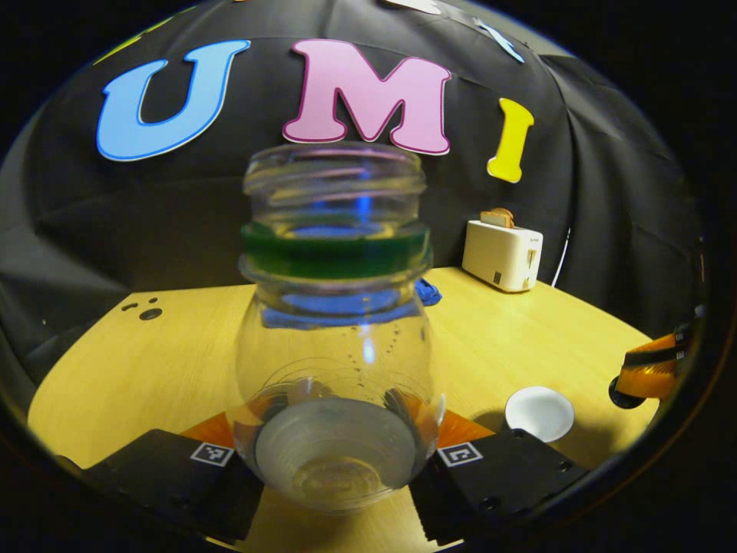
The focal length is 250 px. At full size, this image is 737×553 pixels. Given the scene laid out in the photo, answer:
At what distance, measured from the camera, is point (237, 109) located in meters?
0.302

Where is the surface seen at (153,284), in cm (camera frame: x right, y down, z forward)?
(-50.4, 1.9, 42.5)

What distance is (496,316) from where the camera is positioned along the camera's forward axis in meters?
0.451

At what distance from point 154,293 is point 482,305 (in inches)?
30.40

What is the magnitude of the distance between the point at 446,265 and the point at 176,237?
27.92 inches

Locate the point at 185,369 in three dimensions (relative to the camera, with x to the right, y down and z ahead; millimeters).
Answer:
(-239, 140, 240)

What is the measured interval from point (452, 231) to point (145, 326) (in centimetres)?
77.1

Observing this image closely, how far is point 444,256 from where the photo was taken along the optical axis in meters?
0.700

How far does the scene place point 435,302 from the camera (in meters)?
0.497

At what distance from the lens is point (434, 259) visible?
0.692 m

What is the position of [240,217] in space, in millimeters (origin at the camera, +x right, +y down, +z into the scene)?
(-248, -133, 430)

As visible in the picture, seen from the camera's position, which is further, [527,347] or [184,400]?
[527,347]

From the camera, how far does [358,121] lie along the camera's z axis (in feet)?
1.308

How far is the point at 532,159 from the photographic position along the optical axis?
61.3 centimetres

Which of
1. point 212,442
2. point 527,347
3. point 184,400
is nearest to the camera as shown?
point 212,442

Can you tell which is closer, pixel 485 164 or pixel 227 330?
pixel 227 330

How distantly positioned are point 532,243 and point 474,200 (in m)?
0.210

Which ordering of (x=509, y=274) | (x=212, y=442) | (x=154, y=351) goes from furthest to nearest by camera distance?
(x=509, y=274)
(x=154, y=351)
(x=212, y=442)

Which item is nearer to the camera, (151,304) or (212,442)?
(212,442)

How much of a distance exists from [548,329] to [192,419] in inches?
23.79

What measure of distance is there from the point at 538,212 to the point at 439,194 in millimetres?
494

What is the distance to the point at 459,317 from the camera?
1.464 ft

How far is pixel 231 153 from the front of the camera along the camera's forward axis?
35.0 centimetres
